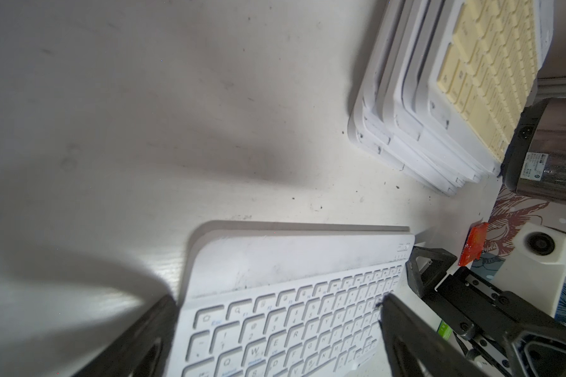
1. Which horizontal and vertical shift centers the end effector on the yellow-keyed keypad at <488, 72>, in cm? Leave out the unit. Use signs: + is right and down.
14.2, -8.5
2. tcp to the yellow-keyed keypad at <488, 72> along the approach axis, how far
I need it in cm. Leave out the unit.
9.7
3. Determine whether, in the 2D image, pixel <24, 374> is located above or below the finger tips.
below
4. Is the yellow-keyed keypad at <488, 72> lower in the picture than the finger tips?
no
